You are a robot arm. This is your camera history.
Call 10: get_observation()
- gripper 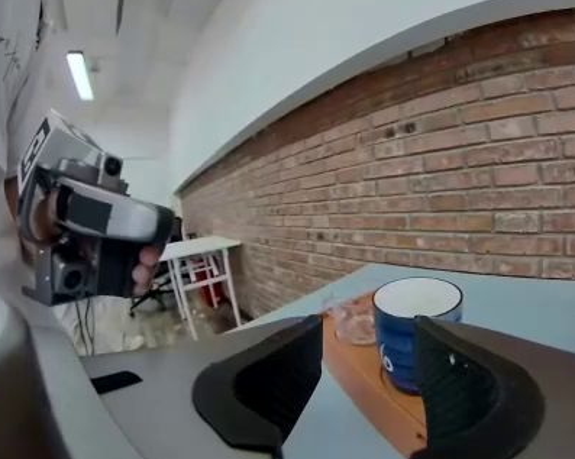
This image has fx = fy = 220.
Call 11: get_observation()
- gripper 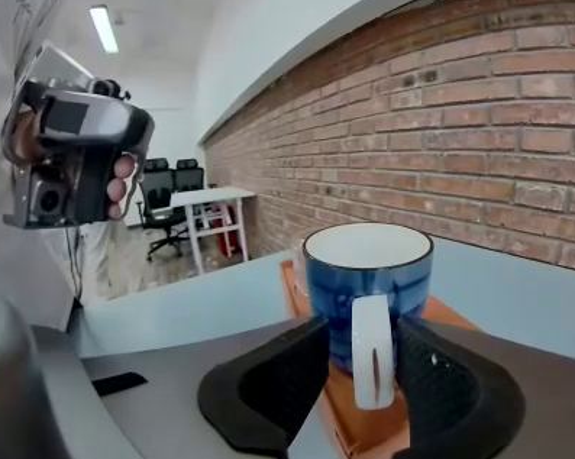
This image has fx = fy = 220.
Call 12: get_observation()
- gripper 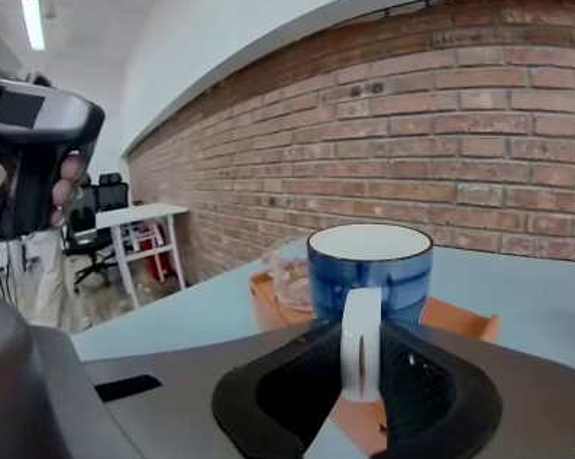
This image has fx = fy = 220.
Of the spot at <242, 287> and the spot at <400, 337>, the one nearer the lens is the spot at <400, 337>.
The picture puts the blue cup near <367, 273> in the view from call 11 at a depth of ten centimetres.
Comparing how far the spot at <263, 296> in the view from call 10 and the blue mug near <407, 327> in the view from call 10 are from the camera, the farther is the spot at <263, 296> in the view from call 10.
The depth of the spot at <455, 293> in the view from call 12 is twenty-eight centimetres.
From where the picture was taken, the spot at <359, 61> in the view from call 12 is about fifty-one centimetres away.
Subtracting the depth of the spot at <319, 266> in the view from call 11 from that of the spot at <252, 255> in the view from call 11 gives two hundred ten centimetres.
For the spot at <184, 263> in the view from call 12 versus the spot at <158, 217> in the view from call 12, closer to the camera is the spot at <158, 217> in the view from call 12.
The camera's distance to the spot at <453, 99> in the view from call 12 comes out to thirty-six centimetres.
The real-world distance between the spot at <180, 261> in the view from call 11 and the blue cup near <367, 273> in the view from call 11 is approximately two hundred ninety-three centimetres.
